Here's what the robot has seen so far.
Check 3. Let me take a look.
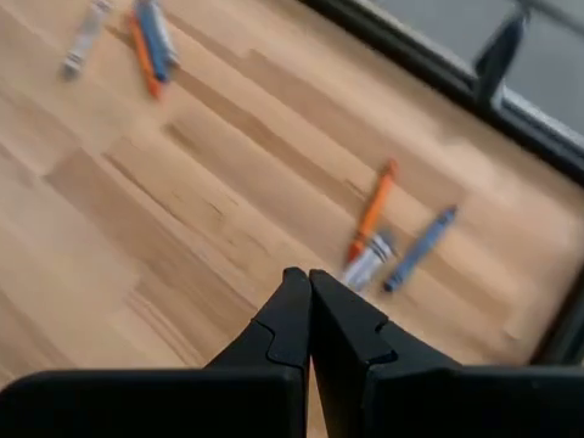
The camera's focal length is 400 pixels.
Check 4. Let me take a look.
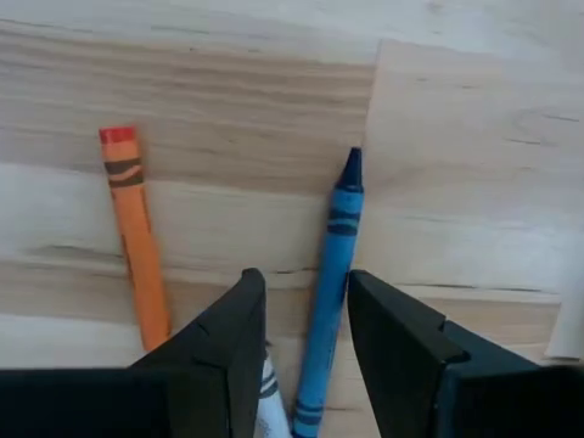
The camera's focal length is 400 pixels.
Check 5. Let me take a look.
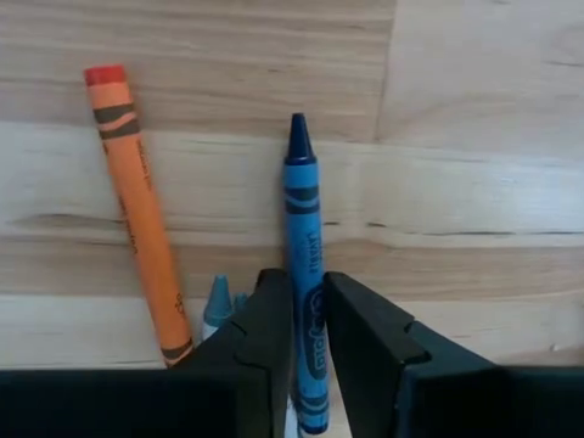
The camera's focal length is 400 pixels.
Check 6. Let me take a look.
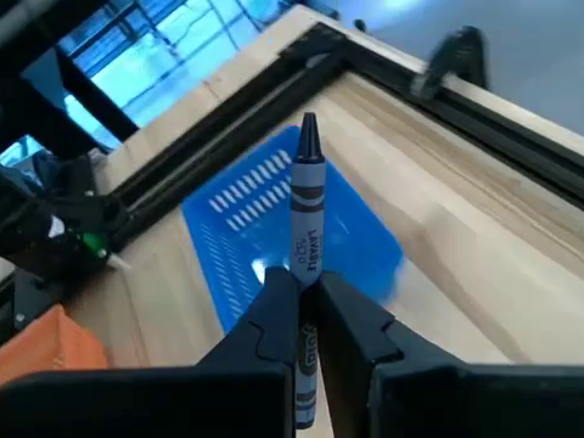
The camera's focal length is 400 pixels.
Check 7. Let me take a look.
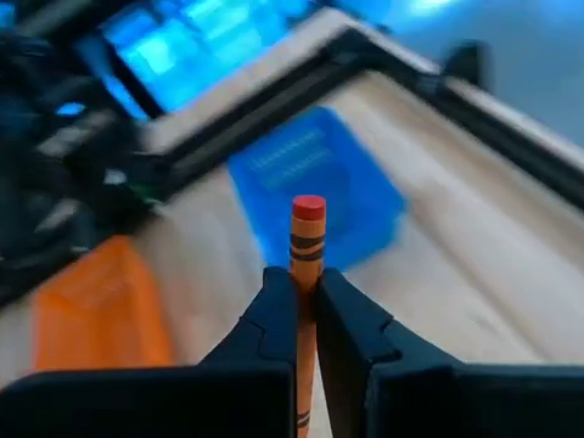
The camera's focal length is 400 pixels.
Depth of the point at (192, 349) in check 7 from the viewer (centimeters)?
The photo places the point at (192, 349) in check 7 at a depth of 35.2 centimeters.
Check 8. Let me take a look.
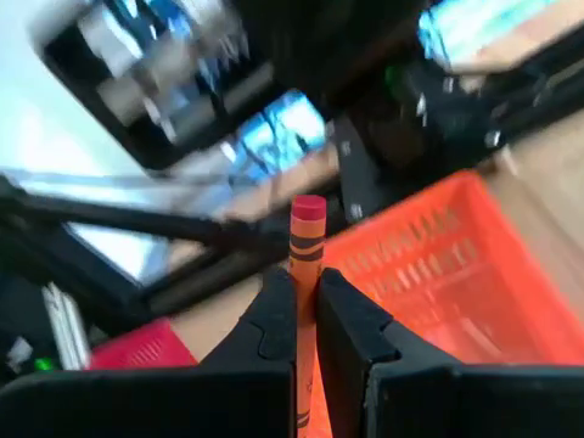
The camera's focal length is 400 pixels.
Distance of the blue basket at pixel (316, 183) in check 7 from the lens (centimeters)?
Looking through the camera, the blue basket at pixel (316, 183) in check 7 is about 41.2 centimeters away.
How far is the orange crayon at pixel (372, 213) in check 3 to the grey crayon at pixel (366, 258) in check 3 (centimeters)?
As the crow flies, the orange crayon at pixel (372, 213) in check 3 to the grey crayon at pixel (366, 258) in check 3 is 3.6 centimeters.
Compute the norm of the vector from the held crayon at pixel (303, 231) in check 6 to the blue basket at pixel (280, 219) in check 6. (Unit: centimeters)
As the crow flies, the held crayon at pixel (303, 231) in check 6 to the blue basket at pixel (280, 219) in check 6 is 24.8 centimeters.
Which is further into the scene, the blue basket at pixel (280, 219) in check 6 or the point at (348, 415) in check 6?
Comparing the blue basket at pixel (280, 219) in check 6 with the point at (348, 415) in check 6, the object at greater depth is the blue basket at pixel (280, 219) in check 6.
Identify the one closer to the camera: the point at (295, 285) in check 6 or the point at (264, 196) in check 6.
Comparing the point at (295, 285) in check 6 and the point at (264, 196) in check 6, the smaller distance from the camera belongs to the point at (295, 285) in check 6.
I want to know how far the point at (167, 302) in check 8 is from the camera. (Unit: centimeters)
The range from the camera to the point at (167, 302) in check 8 is 42.8 centimeters.
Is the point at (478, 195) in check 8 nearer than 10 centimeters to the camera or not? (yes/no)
no
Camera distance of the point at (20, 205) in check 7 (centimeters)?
The point at (20, 205) in check 7 lies at roughly 23.7 centimeters from the camera.
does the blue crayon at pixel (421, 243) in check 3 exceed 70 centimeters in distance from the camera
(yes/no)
no
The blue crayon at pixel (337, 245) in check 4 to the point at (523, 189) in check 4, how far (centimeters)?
The distance of the blue crayon at pixel (337, 245) in check 4 from the point at (523, 189) in check 4 is about 5.9 centimeters.
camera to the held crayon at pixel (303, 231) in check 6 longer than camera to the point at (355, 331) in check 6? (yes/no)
yes
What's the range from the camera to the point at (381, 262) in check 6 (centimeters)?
The camera sees the point at (381, 262) in check 6 at a depth of 22.1 centimeters.
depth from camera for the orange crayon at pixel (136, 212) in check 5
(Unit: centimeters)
The photo places the orange crayon at pixel (136, 212) in check 5 at a depth of 8.9 centimeters.
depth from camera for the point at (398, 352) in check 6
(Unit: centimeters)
The photo places the point at (398, 352) in check 6 at a depth of 6.3 centimeters.
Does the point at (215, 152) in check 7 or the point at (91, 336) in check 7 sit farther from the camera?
Looking at the point at (215, 152) in check 7 and the point at (91, 336) in check 7, the one further back is the point at (215, 152) in check 7.
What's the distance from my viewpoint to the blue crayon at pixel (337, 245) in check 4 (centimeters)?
The blue crayon at pixel (337, 245) in check 4 is at a depth of 10.9 centimeters.
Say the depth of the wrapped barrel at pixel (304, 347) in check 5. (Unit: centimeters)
The camera depth at the wrapped barrel at pixel (304, 347) in check 5 is 10.2 centimeters.
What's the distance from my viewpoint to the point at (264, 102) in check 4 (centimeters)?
The depth of the point at (264, 102) in check 4 is 10.3 centimeters.
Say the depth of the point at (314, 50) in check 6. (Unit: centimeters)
From the lens, the point at (314, 50) in check 6 is about 42.1 centimeters away.
